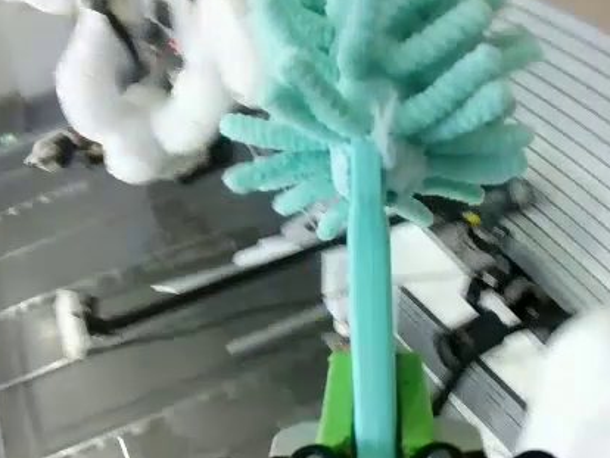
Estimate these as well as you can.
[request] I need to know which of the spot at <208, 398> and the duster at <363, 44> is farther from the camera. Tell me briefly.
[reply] The spot at <208, 398>, I'd say.
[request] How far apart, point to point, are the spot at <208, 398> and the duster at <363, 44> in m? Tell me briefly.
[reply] Looks like 2.93 metres.
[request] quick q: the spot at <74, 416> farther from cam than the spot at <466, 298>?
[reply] Yes.
